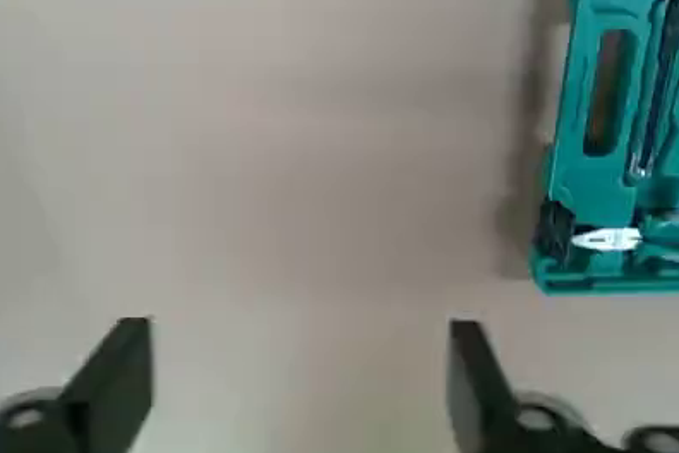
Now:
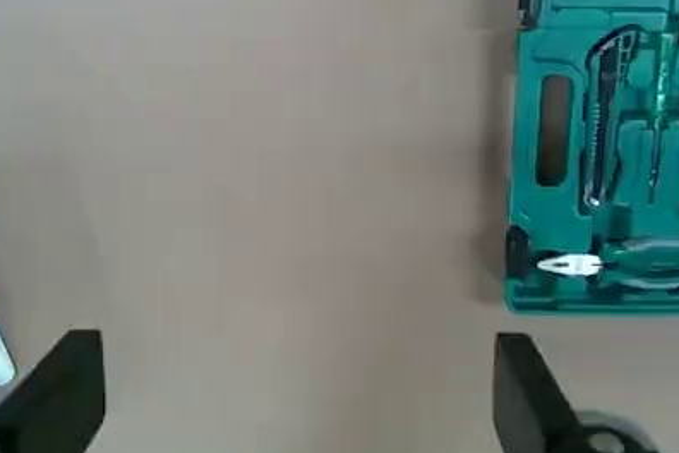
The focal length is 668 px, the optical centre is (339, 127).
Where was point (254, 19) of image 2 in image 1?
out of view
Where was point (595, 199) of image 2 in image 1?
[642, 169]
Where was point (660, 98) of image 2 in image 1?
out of view
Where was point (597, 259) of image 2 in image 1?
[636, 233]
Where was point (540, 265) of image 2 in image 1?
[576, 240]
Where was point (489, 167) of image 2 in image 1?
[524, 131]
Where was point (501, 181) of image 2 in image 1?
[536, 146]
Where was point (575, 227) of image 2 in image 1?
[617, 199]
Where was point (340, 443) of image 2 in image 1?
[340, 426]
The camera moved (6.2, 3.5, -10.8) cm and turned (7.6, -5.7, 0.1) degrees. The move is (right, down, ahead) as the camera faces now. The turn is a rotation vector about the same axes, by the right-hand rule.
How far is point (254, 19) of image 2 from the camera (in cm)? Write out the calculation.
Match in image 1: out of view, so can't triangulate
Depth by eye: about 59.6 cm
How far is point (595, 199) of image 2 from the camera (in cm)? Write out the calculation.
Match in image 1: (642, 169)
Lens distortion: small
With the camera's turn undone = (642, 169) rotated by (-7.6, 5.7, -0.1) degrees = (733, 263)
Shift in x = 733 - 595 = 138 px
Pixels from centre = 733 - 339 = 394 px
Depth = (focal length * move right - pixels from centre * move ahead) / shift = (668 * 6.2 - 394 * (-10.8)) / 138 = (4141.6 - (-4255.2)) / 138 = 8396.8 / 138 = 60.8 cm
